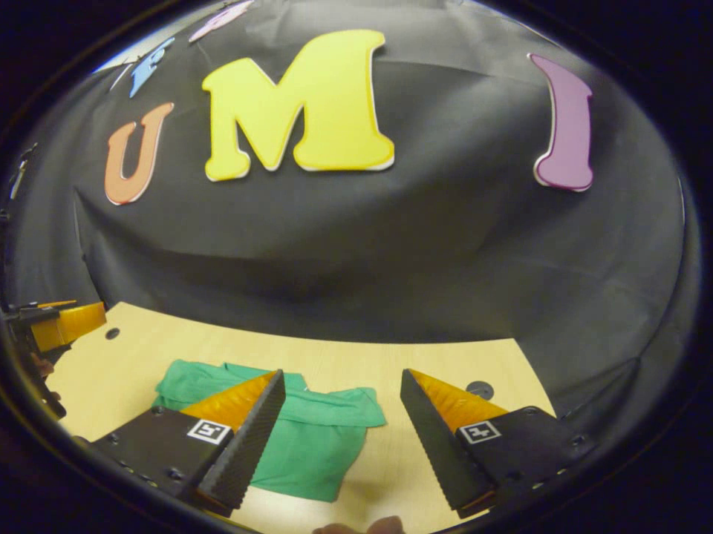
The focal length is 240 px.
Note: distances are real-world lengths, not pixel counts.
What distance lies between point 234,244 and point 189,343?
0.865 feet

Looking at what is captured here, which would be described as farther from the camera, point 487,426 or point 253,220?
point 253,220

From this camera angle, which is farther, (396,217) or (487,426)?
(396,217)

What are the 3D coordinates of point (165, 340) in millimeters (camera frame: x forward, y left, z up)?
(377, 421, -185)

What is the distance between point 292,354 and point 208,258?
278 mm

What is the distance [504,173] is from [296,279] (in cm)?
39.9

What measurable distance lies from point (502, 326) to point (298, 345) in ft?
1.38

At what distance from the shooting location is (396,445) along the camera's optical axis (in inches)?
9.06

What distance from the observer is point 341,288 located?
1.360 feet

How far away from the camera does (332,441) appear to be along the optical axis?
0.754 ft

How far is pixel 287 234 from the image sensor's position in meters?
0.38

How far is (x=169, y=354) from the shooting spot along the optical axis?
0.34m

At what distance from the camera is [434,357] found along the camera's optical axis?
0.40 m

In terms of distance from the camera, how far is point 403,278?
39.1cm

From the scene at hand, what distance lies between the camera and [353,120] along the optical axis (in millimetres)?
274

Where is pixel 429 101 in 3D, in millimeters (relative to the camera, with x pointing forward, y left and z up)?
(241, -106, 262)

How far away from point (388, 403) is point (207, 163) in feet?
1.83

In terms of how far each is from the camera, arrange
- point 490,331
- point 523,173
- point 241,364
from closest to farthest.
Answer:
point 523,173 < point 241,364 < point 490,331

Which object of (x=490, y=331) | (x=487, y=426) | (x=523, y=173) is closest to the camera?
(x=487, y=426)

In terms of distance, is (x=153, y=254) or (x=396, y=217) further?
(x=153, y=254)

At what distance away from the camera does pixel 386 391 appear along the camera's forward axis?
1.083 ft

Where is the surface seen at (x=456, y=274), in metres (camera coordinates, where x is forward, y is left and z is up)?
(0.376, -0.168, -0.014)

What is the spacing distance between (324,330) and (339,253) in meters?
0.20
